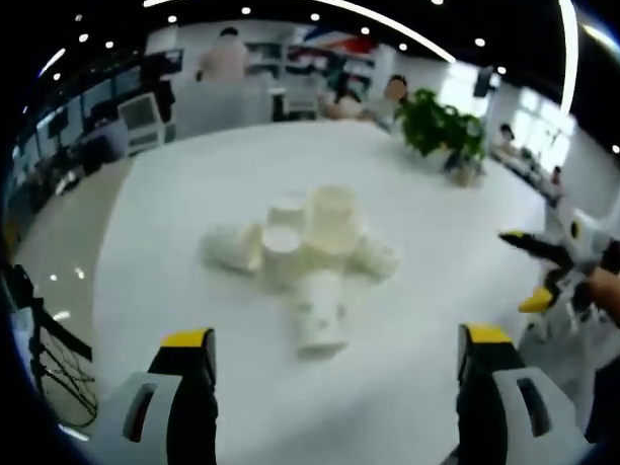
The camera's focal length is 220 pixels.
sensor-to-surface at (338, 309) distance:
22.7 cm
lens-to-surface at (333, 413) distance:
17.7 cm
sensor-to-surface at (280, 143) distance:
74.7 cm
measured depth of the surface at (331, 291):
23.6 cm
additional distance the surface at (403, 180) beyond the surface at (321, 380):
40.5 cm
